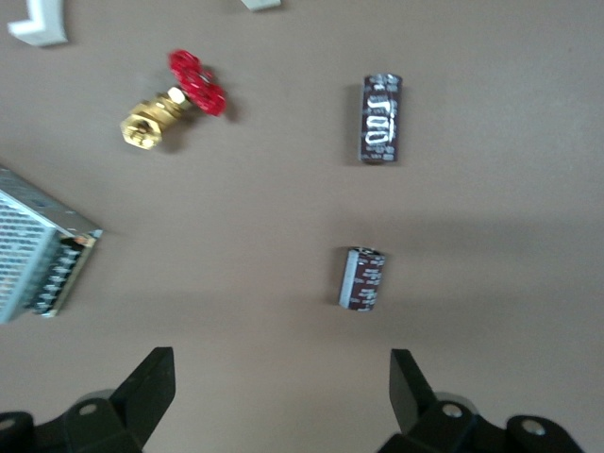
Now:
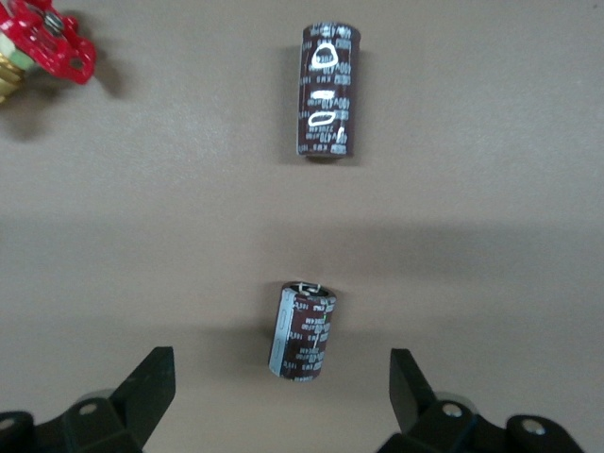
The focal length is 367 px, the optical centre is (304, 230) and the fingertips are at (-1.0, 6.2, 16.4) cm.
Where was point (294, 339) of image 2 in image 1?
[358, 283]
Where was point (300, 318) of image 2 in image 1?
[362, 269]
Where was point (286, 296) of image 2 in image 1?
[352, 255]
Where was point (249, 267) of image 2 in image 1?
[323, 237]
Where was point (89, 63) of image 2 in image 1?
[223, 103]
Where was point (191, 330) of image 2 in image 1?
[280, 286]
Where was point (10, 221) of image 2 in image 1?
[161, 208]
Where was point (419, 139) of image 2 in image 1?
[442, 146]
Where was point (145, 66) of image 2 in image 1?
[253, 101]
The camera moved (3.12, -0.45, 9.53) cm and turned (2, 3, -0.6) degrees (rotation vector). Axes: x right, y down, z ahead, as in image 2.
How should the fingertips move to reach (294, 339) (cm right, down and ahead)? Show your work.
Same point in image 1: (358, 283)
Lens distortion: small
Corrected for the turn = (358, 283) rotated by (-2, -3, 0.6) degrees = (338, 296)
Parallax in x = 338 − 294 = 44 px
Pixels from centre = 338 − 304 = 34 px
Depth = (focal length × move right − pixels from centre × move ahead) / parallax = (367 × 3.12 − 34 × 9.53) / 44 = (1145.04 − 324.02) / 44 = 821.02 / 44 = 18.7 cm
Right of the camera = (x − centre x) × depth / focal length = (294 − 304) × 18.7 / 367 = -0.5 cm
Down from the camera = (y − centre y) × depth / focal length = (339 − 230) × 18.7 / 367 = 5.6 cm
Offset = (right, down, depth) − fingertips = (-0.5, 5.6, 18.7) − (-1.0, 6.2, 16.4) = (0.5, -0.6, 2.3) cm
Between the fingers? no
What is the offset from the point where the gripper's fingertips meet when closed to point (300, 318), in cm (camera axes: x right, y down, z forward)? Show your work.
Same point in image 1: (362, 269)
Lens distortion: small
Corrected for the turn = (362, 269) rotated by (-2, -3, 0.6) degrees = (342, 282)
Parallax in x = 342 − 300 = 42 px
Pixels from centre = 342 − 304 = 38 px
Depth = (focal length × move right − pixels from centre × move ahead) / parallax = (367 × 3.12 − 38 × 9.53) / 42 = (1145.04 − 362.14) / 42 = 782.9 / 42 = 18.6 cm
Right of the camera = (x − centre x) × depth / focal length = (300 − 304) × 18.6 / 367 = -0.2 cm
Down from the camera = (y − centre y) × depth / focal length = (318 − 230) × 18.6 / 367 = 4.5 cm
Offset = (right, down, depth) − fingertips = (-0.2, 4.5, 18.6) − (-1.0, 6.2, 16.4) = (0.8, -1.7, 2.2) cm
Between the fingers? no
